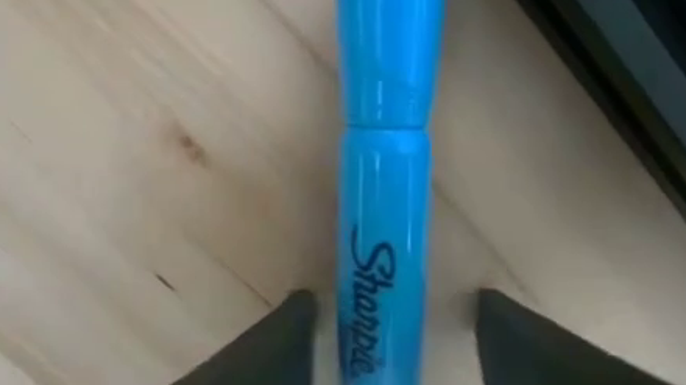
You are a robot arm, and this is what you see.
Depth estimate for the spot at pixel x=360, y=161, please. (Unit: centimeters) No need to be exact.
8 centimeters, roughly.
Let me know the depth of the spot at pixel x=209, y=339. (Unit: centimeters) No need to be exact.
I'd estimate 11 centimeters.
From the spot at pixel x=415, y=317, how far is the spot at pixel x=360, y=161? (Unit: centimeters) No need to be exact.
Roughly 3 centimeters.
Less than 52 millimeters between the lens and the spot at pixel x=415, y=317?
nope
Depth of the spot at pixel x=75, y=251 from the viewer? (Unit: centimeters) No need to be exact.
It's roughly 10 centimeters from the lens.
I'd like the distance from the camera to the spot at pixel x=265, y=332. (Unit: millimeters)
81 millimeters or so.
